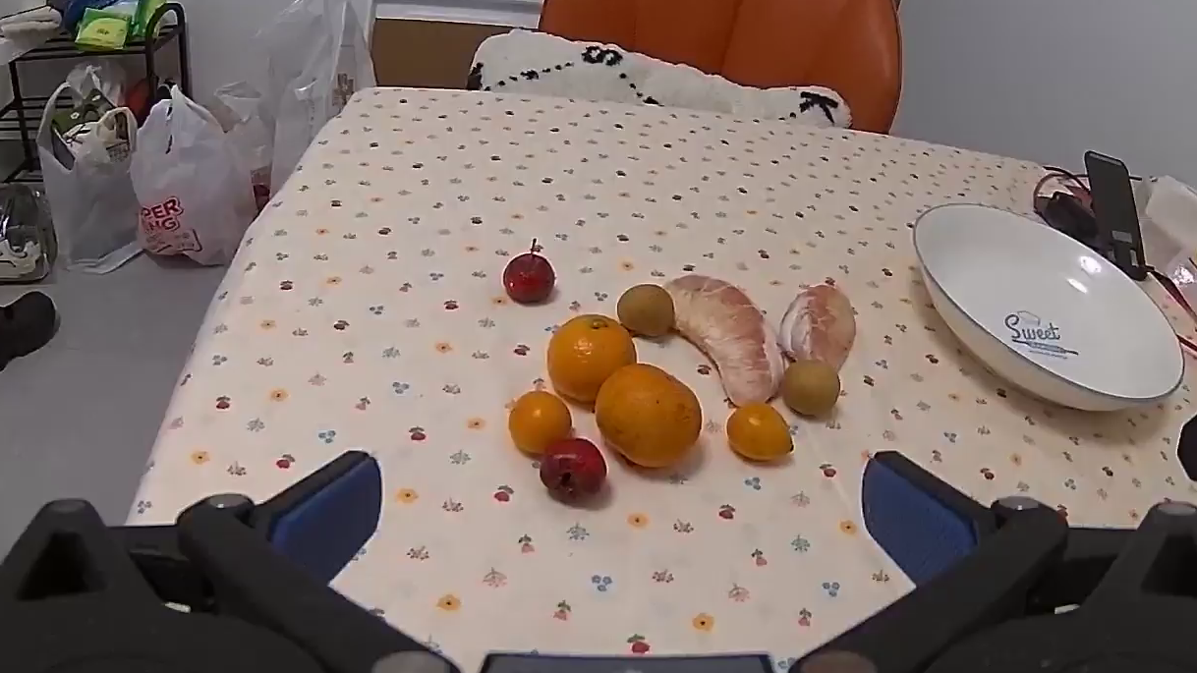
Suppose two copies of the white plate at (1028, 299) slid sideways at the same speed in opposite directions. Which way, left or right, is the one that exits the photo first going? right
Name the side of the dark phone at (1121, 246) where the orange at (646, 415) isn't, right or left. right
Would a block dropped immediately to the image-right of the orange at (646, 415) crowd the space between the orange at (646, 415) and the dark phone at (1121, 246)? yes
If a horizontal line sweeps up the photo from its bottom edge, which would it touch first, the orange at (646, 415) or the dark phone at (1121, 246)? the orange
